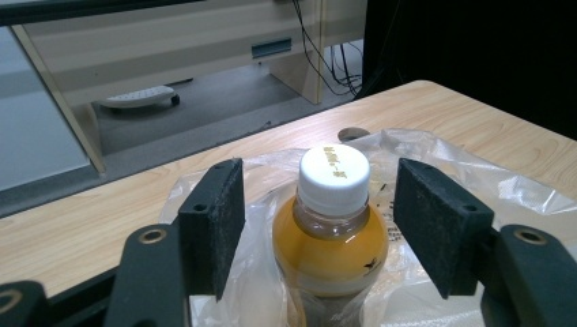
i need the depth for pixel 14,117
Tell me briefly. Depth: 41.0 inches.
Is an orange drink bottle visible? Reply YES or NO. YES
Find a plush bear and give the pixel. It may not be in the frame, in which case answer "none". none
